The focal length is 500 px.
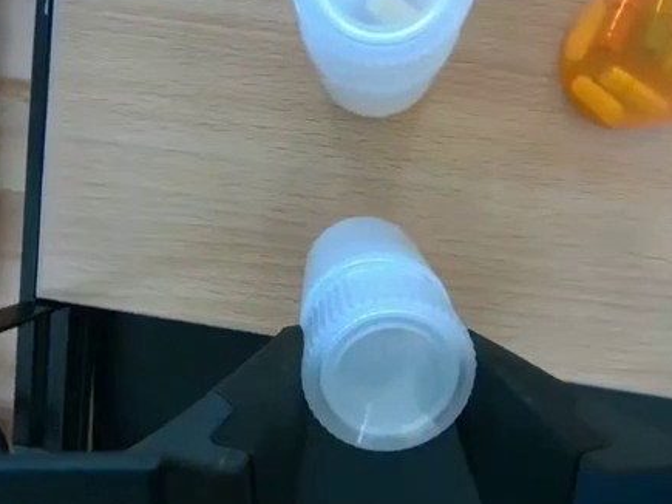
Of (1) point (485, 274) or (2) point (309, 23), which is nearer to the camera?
(2) point (309, 23)

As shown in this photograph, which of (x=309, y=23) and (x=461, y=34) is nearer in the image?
(x=309, y=23)

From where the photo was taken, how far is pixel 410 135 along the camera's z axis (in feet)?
0.463

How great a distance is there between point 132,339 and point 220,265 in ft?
0.264

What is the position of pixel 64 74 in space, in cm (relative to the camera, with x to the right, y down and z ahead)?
(-7.8, -5.1, 14.4)

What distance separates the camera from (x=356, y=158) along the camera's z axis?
14.3cm

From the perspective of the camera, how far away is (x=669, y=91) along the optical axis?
12.7 cm

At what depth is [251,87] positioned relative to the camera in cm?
14.2

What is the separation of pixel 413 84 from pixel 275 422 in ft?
0.244

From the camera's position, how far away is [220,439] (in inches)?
2.38

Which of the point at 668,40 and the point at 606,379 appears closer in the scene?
the point at 668,40

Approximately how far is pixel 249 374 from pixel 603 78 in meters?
0.117

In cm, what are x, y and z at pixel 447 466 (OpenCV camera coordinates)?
(4.5, 8.7, 20.1)

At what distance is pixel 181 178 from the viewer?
0.479 feet

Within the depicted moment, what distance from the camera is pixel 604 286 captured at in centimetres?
14.4

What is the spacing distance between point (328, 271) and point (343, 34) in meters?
0.048

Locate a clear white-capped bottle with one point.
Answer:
[385, 348]

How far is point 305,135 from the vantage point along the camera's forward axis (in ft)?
0.468
